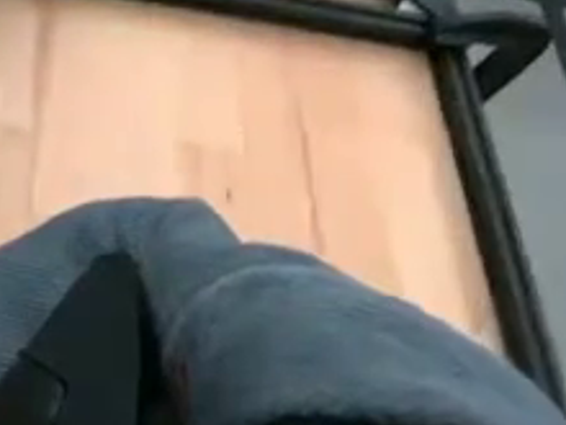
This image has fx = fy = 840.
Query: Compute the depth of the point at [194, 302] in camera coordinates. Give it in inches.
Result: 3.5 in.
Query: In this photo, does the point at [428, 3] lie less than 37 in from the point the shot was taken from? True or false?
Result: True.
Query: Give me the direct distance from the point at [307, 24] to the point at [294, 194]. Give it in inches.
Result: 5.7 in.
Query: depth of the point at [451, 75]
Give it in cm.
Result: 64.9 cm.
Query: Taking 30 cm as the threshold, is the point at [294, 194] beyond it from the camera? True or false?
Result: True.
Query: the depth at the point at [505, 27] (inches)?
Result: 26.1 in.
